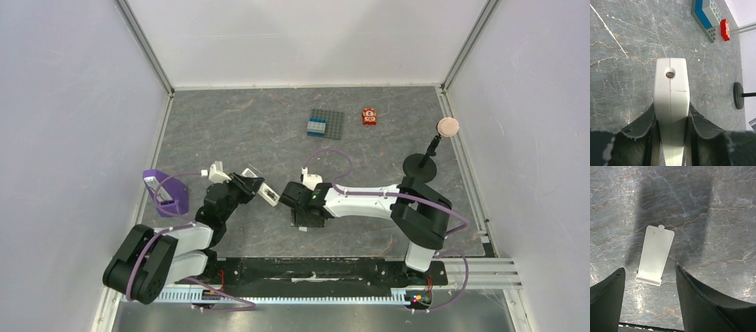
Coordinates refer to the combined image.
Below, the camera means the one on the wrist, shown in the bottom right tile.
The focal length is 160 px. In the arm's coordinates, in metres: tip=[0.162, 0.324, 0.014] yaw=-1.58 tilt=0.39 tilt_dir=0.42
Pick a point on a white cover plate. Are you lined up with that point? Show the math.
White cover plate: at (655, 254)
Going straight down, the gripper lands at: (651, 267)
Gap right in the picture ≈ 0.004 m
Gap up in the picture ≈ 0.015 m
Picture right, in the arm's axes = (cos(yaw), sin(yaw)) = (cos(-1.58), sin(-1.58)) = (-0.009, -1.000)
Picture up, in the arm's axes = (-sin(yaw), cos(yaw)) = (1.000, -0.009)
Move = gap right · picture right + gap up · picture up = 0.004 · (-0.009, -1.000) + 0.015 · (1.000, -0.009) = (0.015, -0.004) m
New position = tip + move = (0.162, 0.324) + (0.015, -0.004) = (0.177, 0.320) m
Length of the move = √(0.015² + (-0.004)²) = 0.016 m
Lined up (within 0.02 m)? 0.016 < 0.02, so yes
